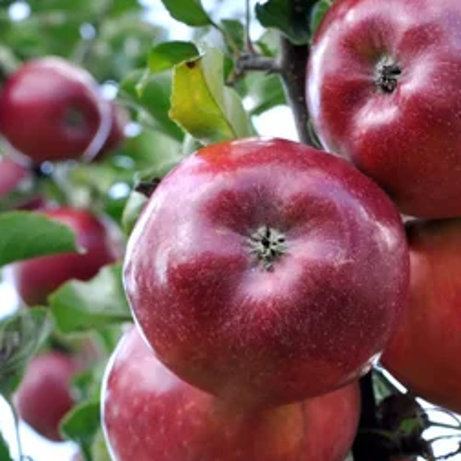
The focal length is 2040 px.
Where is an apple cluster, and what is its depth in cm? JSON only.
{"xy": [286, 414], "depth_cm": 60.6}
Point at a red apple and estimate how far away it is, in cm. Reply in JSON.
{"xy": [268, 271], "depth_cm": 55.2}
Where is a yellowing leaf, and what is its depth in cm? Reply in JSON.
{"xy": [207, 101], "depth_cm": 60.4}
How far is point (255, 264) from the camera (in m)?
0.553
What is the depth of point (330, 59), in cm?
60.0
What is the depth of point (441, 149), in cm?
57.9
